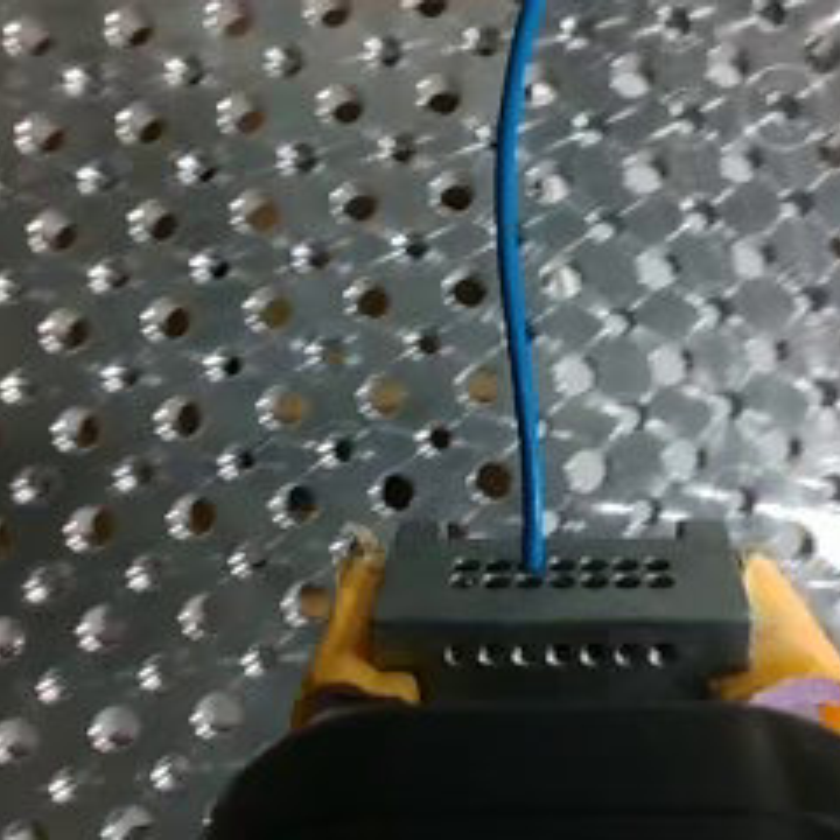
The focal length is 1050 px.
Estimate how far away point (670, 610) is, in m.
0.119
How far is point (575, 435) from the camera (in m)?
0.215
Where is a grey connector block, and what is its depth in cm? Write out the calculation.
Position in the image: (617, 628)
Edge pixels: (376, 612), (747, 612)
Span in the image = 747 - 376 = 371 px
Physical span ≈ 4.2 cm
Distance from the camera = focal length · physical span / span in the image = 1050 · 4.2 / 371 = 11.9 cm
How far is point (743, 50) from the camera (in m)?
0.219
